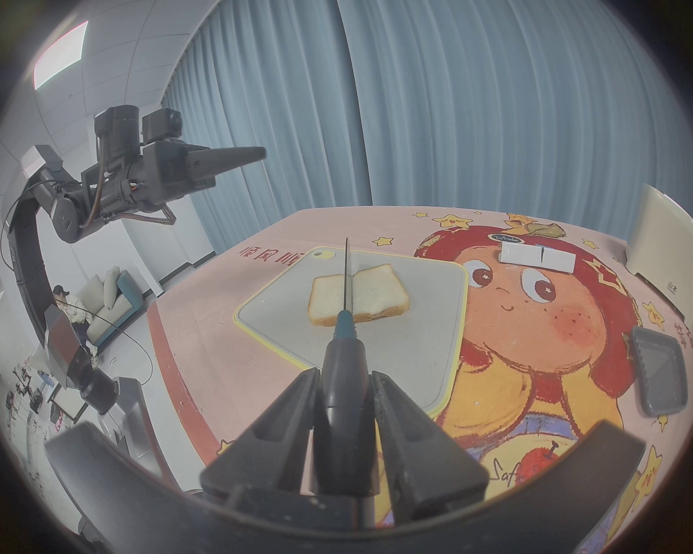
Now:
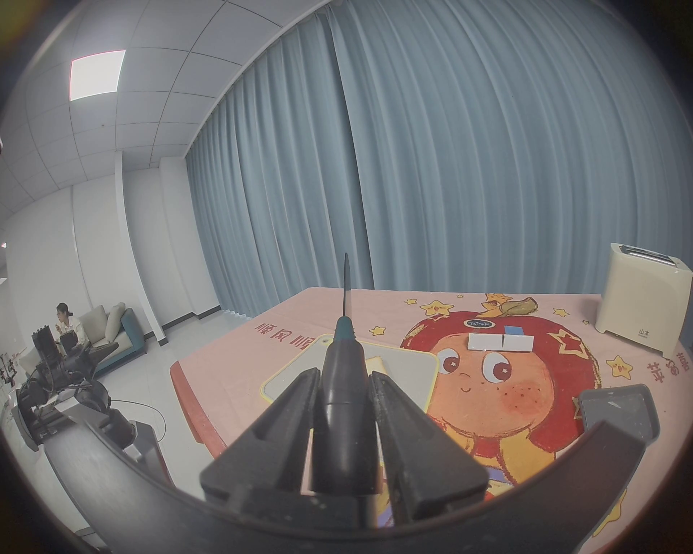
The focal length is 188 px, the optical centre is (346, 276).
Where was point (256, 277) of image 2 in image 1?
[247, 214]
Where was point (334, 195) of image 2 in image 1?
[327, 112]
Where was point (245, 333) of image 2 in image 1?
[226, 260]
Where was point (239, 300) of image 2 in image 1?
[231, 240]
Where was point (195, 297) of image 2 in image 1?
[188, 246]
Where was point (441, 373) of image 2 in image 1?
[473, 287]
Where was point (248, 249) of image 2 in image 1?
[236, 185]
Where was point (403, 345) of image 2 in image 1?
[417, 254]
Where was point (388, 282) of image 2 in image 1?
[389, 204]
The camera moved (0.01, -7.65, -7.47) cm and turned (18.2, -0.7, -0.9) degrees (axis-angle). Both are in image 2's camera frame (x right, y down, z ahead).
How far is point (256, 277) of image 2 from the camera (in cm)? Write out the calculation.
In image 1: (247, 214)
Lens distortion: too large to triangulate
Estimated depth: about 188.6 cm
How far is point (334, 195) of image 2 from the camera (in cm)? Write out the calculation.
In image 1: (327, 112)
Lens distortion: too large to triangulate
Estimated depth: about 111.0 cm
